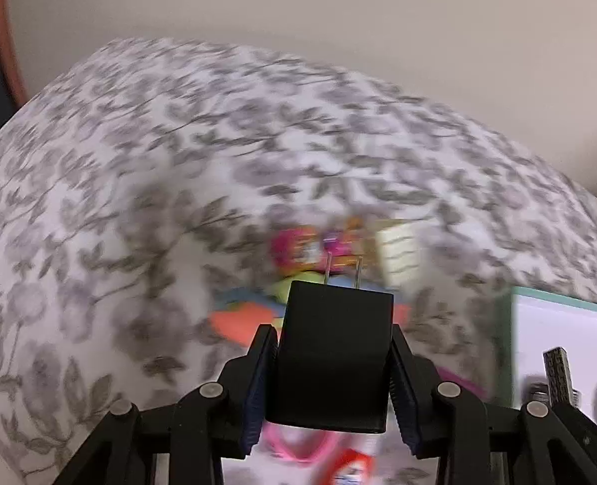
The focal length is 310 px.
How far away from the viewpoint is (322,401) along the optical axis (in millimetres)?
89

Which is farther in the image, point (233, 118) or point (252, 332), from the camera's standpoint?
point (233, 118)

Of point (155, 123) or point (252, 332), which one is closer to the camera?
point (252, 332)

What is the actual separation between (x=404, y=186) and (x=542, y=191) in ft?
0.860

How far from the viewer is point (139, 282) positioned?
0.244 metres

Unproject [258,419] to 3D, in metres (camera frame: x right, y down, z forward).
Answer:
(-0.012, 0.049, 0.075)

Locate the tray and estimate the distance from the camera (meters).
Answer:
[512,341], 0.211 meters

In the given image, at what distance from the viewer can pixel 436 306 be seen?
256 mm

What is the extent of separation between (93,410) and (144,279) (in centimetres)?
12.5

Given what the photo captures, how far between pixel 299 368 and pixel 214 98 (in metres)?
0.400

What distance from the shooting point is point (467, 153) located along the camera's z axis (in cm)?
37.8

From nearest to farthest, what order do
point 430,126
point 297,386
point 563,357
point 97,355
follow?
point 297,386
point 563,357
point 97,355
point 430,126

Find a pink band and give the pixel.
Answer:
[298, 446]

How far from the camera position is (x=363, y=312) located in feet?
0.336

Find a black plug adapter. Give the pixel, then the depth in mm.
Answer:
(335, 358), 96 mm

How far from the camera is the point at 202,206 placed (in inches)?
11.44

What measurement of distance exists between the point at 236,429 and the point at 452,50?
54.1 centimetres

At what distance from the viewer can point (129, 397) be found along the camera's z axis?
193 mm

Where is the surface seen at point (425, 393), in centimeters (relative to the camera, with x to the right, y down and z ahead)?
(3.4, 4.1, 7.0)

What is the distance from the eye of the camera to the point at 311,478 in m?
0.176
